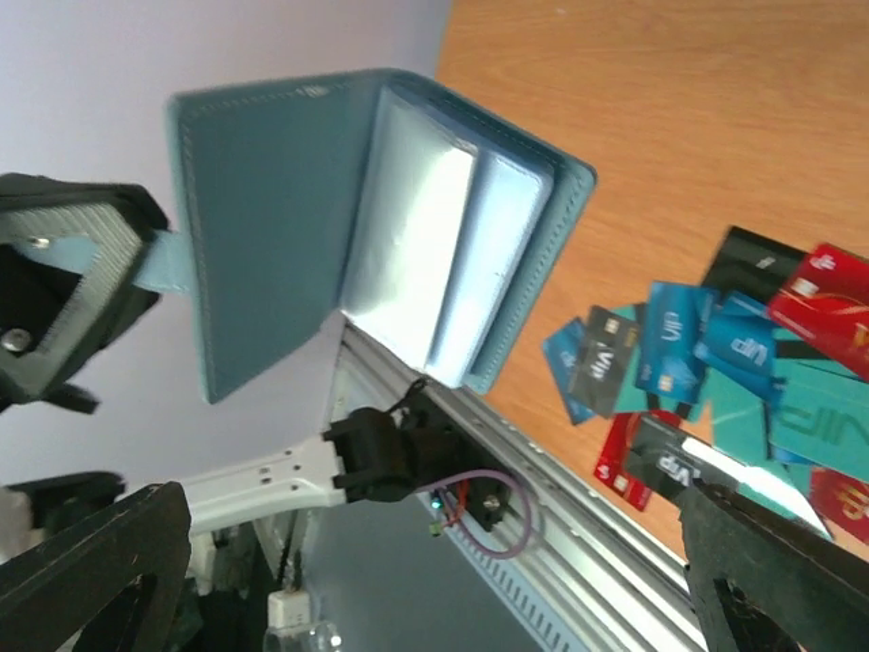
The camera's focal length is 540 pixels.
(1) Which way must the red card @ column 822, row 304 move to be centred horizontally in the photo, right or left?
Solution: Left
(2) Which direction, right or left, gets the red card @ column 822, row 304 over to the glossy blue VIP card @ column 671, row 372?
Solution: Left
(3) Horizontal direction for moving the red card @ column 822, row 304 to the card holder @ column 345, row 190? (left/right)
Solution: Left
